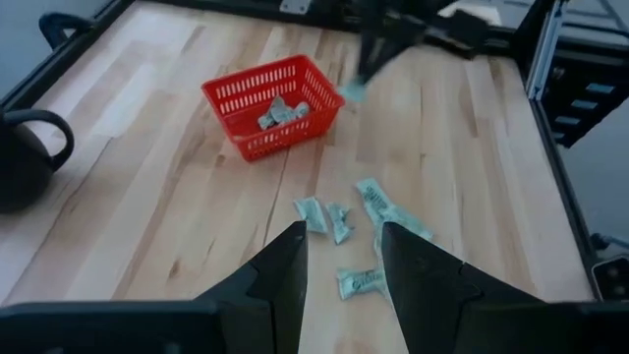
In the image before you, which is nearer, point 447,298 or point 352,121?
point 447,298

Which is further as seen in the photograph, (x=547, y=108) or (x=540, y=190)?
(x=547, y=108)

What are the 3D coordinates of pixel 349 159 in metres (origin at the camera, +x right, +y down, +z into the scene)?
(0.042, -0.026, 0.419)

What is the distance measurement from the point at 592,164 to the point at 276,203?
2.748 ft

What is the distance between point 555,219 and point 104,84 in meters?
0.642

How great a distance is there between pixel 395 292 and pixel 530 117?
0.523m

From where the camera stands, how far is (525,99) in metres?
0.515

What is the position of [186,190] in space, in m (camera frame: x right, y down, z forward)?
(-0.154, 0.012, 0.374)

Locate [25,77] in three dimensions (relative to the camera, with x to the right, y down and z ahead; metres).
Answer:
(-0.413, -0.145, 0.446)

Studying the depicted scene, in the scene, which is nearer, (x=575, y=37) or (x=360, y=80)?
(x=360, y=80)

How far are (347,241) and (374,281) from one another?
5.2cm

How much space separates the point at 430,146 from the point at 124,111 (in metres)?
0.428

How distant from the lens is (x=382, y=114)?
1.545 feet

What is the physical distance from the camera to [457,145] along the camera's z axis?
44.8 centimetres

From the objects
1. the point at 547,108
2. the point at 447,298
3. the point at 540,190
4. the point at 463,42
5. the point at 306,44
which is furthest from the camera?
the point at 547,108

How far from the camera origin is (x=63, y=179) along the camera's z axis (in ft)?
1.215

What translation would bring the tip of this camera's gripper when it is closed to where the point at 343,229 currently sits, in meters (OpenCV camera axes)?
(0.019, 0.036, 0.241)

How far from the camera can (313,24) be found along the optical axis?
586 mm

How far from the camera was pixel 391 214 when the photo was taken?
1.225ft

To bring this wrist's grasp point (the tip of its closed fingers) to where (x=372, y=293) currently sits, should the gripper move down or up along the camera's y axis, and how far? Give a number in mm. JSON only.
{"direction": "down", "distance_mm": 97}

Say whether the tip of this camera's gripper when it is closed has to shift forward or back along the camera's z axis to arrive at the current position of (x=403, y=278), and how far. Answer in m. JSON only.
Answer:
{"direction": "back", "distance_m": 0.024}

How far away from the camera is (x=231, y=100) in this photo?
1.426ft

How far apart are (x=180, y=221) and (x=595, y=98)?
0.794m

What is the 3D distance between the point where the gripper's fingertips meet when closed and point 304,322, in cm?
22.8

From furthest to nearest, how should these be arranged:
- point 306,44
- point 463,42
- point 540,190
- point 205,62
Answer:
point 306,44
point 205,62
point 540,190
point 463,42

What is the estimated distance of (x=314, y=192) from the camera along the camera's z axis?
38.7 centimetres

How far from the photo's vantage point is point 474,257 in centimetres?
35.5
